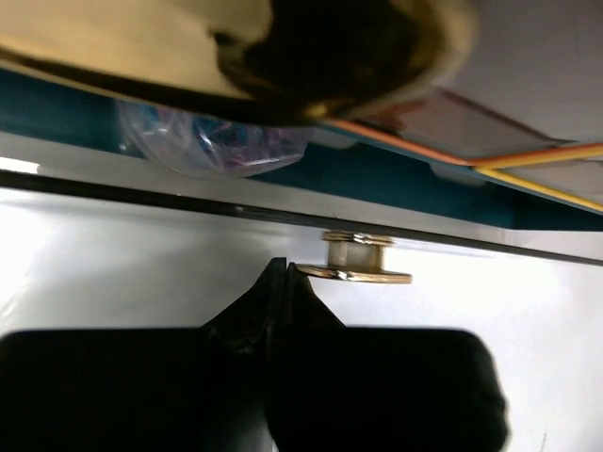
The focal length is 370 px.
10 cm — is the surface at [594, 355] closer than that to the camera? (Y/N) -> N
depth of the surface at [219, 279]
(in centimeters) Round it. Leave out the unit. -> 15
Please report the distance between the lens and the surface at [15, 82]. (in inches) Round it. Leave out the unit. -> 5
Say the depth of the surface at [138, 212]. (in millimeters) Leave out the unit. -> 130
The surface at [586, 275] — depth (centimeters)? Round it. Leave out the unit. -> 32
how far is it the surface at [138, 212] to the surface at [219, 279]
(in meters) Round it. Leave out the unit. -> 0.04
